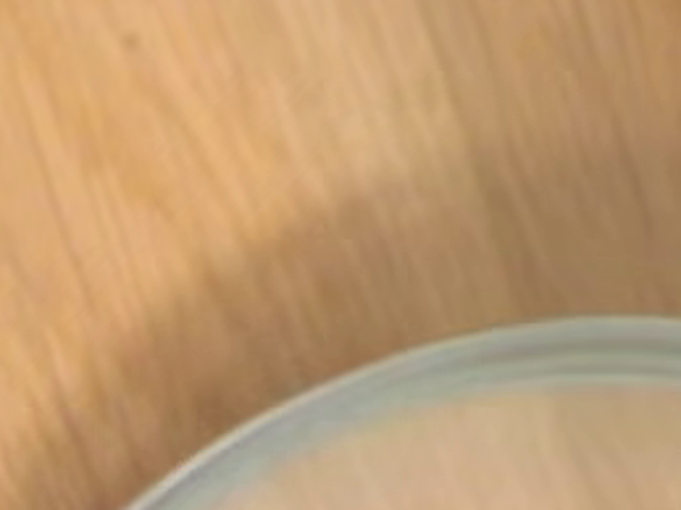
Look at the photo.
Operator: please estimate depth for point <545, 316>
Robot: 17.9 centimetres or so.
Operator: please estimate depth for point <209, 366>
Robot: 16.6 centimetres or so.
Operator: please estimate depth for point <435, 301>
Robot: 17.5 centimetres or so.
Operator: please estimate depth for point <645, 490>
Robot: 18.0 centimetres or so.
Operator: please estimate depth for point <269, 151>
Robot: 17.1 centimetres or so.
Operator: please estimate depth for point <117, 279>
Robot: 16.5 centimetres or so.
